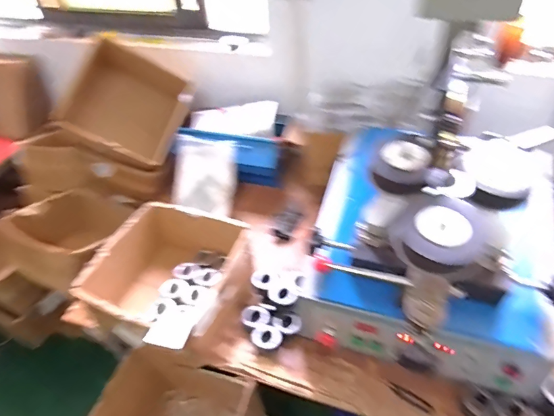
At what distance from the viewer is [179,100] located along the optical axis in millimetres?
1341

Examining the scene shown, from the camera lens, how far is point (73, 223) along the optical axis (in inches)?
58.10

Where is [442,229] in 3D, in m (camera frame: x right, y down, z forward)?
(0.263, 0.035, 0.637)

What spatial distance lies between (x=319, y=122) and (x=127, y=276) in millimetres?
734

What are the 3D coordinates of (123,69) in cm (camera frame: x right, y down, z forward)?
(-48.7, -43.8, 127.3)

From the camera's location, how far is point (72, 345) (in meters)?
1.759

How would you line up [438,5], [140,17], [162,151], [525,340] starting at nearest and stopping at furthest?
[438,5]
[525,340]
[162,151]
[140,17]

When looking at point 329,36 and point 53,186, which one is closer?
point 329,36

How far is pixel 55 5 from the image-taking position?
1602 mm

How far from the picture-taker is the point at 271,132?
1289 mm

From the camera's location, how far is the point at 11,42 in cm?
174.0

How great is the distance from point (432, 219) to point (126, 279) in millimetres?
813

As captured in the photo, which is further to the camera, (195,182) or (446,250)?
(195,182)

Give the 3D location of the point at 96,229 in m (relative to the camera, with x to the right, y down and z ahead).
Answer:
(-0.698, 0.085, 1.549)

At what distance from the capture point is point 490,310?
2.544 feet

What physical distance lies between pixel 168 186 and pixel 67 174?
2.382 feet

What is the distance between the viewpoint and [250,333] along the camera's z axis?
971 millimetres

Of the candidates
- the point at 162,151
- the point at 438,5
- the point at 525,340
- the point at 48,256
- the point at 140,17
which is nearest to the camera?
the point at 438,5

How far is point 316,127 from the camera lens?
128.6 centimetres

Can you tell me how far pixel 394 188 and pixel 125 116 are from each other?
3.129ft

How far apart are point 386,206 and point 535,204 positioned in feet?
1.307

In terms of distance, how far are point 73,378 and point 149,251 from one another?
967 mm
